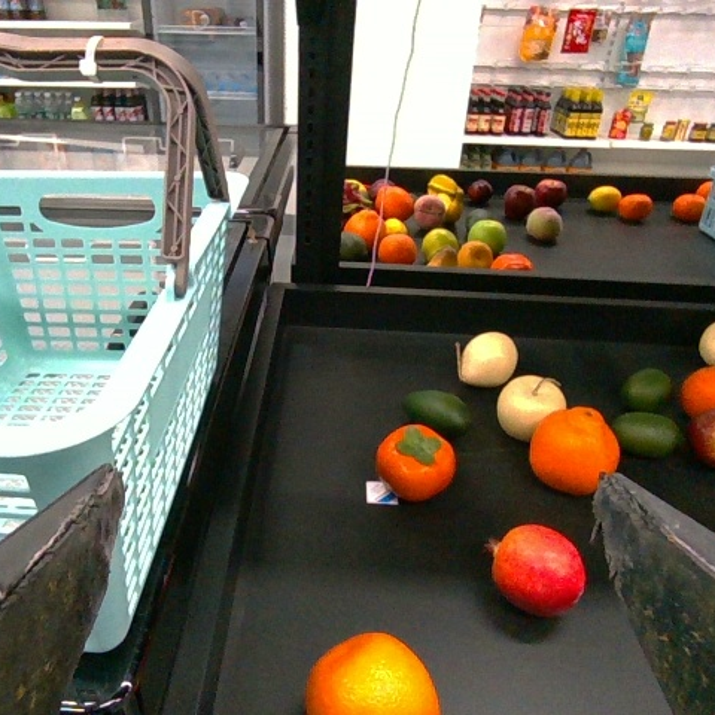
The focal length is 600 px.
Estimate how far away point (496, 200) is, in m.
1.708
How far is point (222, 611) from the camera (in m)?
0.489
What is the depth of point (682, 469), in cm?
73.2
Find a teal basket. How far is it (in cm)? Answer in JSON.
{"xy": [6, 373], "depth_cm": 57.1}
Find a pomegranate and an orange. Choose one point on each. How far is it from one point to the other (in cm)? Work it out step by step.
Pomegranate: at (538, 568), depth ≈ 52.1 cm
Orange: at (371, 679), depth ≈ 42.7 cm
Gap in the image plane ≈ 16.5 cm
Depth gap = 52.1 - 42.7 = 9.4 cm
Total distance = √(gap in the image plane² + depth gap²) = √(16.5² + 9.4²) = 19.0 cm
